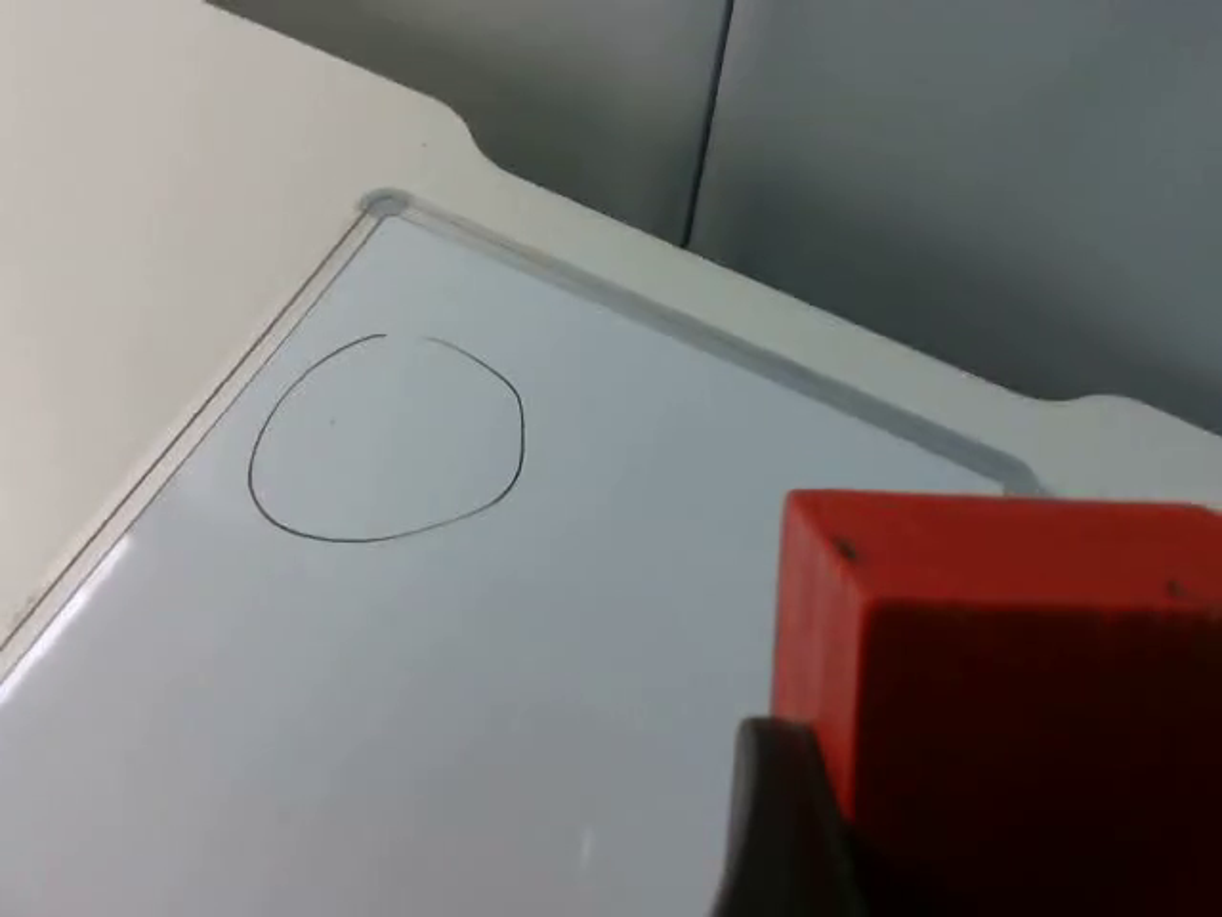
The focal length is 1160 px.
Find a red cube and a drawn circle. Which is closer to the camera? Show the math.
Red cube: at (1012, 690), depth ≈ 9.5 cm
Drawn circle: at (384, 440), depth ≈ 57.6 cm
Comparison: 9.5 < 57.6
Closer: red cube
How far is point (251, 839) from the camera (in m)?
0.48
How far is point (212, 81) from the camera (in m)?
0.70
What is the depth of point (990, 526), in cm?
11.6
